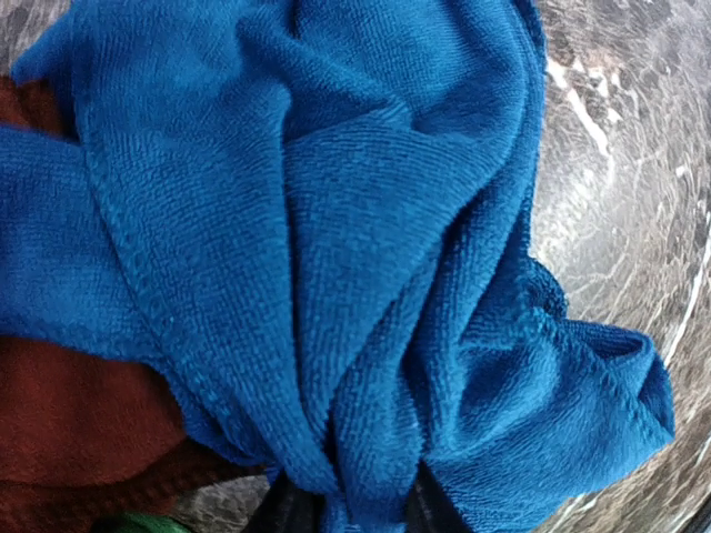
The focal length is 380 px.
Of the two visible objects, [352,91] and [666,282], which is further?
[666,282]

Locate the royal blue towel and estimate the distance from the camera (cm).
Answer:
(334, 222), 6.7 cm

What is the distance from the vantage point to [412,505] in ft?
0.202

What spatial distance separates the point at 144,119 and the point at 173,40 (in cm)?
2.2

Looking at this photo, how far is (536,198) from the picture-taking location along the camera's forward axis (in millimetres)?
111

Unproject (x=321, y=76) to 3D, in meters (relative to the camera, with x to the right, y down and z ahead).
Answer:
(-0.006, -0.045, 0.081)

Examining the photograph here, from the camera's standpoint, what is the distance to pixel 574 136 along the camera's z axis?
0.109 m

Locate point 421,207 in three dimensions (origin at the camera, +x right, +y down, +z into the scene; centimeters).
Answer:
(1.4, -1.1, 6.9)

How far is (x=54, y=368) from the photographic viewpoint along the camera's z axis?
0.220 ft

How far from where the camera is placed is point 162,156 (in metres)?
0.065

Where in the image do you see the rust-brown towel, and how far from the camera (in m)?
[67, 412], 0.067 m

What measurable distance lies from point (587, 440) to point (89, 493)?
12.8cm

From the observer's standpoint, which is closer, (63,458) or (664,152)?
(63,458)

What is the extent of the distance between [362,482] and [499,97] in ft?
0.301

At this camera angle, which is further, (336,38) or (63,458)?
(336,38)

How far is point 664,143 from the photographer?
0.115 m

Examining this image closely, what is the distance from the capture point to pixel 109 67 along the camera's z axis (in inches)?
2.60

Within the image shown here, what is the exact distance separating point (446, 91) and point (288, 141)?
43 millimetres

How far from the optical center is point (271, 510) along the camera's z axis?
5.8 cm
